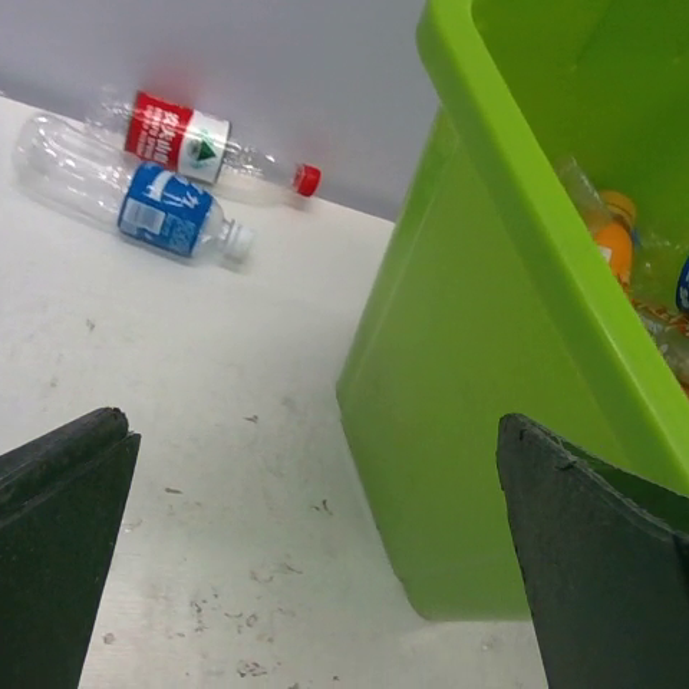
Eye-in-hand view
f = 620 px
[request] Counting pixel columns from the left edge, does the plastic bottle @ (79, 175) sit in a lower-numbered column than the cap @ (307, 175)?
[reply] yes
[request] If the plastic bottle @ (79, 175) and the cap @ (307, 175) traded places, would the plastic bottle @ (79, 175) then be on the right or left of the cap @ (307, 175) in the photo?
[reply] right
